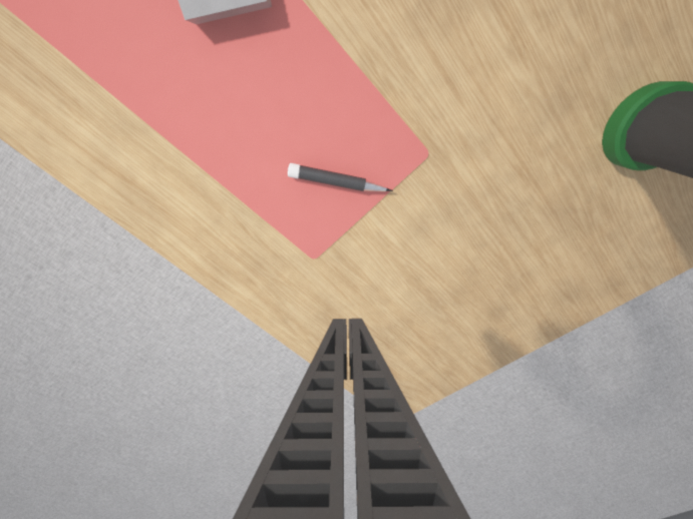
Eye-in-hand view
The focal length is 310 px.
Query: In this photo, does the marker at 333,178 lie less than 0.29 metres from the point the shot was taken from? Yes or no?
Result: no
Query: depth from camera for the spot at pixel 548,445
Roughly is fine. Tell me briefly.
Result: Roughly 2.2 metres.
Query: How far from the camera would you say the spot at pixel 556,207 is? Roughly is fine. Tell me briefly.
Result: 0.4 metres, roughly.
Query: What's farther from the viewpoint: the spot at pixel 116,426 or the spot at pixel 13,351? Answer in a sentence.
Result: That's the spot at pixel 116,426.
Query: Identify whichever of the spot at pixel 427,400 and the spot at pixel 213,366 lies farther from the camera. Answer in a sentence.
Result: The spot at pixel 213,366 is the more distant one.
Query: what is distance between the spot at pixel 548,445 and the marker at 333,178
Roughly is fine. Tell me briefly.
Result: Just about 2.7 metres.
